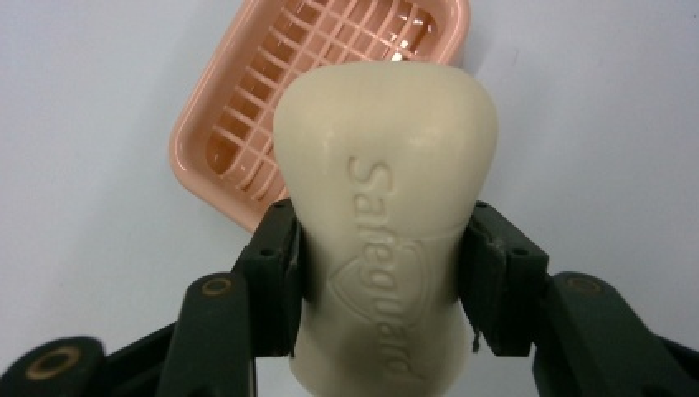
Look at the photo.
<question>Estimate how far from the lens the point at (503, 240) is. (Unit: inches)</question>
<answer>about 2.9 in</answer>
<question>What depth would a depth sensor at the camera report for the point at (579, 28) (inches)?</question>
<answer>about 6.0 in</answer>
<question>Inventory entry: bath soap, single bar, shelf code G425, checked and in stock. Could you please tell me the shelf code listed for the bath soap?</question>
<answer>The shelf code listed for the bath soap is G425.</answer>
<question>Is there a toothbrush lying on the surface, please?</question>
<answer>No, there is no toothbrush in view.</answer>
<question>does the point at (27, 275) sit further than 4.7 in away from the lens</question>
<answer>yes</answer>
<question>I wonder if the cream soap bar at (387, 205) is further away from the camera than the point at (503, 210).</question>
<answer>no</answer>
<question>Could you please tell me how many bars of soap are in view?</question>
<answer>There is one bar of soap in view.</answer>
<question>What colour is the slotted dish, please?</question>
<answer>Peach pink</answer>
